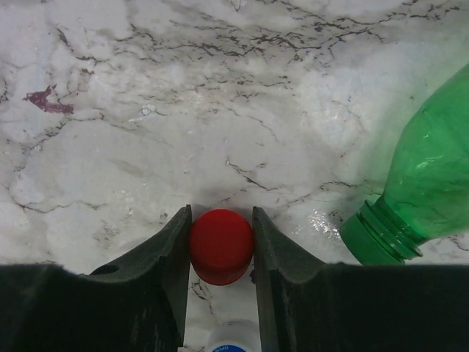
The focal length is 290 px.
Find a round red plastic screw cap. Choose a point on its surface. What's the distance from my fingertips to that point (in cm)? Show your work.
Where the fingertips would meet: at (225, 215), depth ≈ 14.9 cm
Round red plastic screw cap: at (222, 237), depth ≈ 12.8 cm
Forward = object depth − fingertip depth = 12.8 − 14.9 = -2.1 cm
Right of the fingertips ≈ -0.1 cm
Down from the fingertips ≈ 0.7 cm
Distance = √(forward² + right² + down²) = √((-2.1)² + (-0.1)² + 0.7²) = 2.2 cm
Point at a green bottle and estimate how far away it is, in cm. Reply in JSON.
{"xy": [422, 207], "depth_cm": 11.9}
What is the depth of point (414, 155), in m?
0.119
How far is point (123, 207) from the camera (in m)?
0.158
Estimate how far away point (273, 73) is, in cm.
14.2
